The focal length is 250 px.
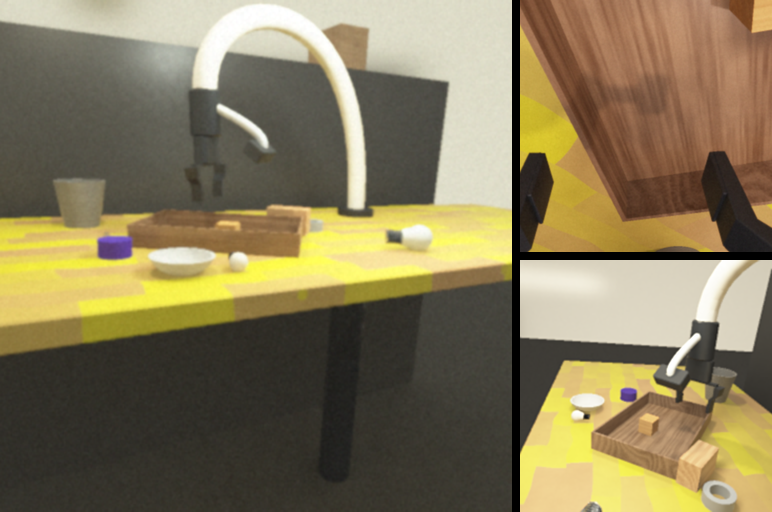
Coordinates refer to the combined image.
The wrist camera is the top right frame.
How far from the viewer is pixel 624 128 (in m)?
0.18

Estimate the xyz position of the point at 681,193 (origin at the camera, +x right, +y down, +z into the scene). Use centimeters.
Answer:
(2.7, 5.1, 20.2)

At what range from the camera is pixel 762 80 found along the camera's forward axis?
158 millimetres

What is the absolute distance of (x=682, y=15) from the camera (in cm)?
13.0

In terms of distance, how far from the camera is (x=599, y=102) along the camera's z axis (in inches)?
6.56

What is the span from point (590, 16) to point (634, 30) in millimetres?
25

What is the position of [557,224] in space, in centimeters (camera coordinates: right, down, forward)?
(-9.3, 10.2, 27.3)

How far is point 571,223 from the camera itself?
0.893ft

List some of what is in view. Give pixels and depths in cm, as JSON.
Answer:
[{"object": "tray", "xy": [667, 42], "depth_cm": 14.0}]

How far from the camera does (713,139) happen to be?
19.1 centimetres

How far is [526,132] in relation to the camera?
0.19m

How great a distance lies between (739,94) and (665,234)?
0.613 ft

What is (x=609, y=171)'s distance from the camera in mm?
174
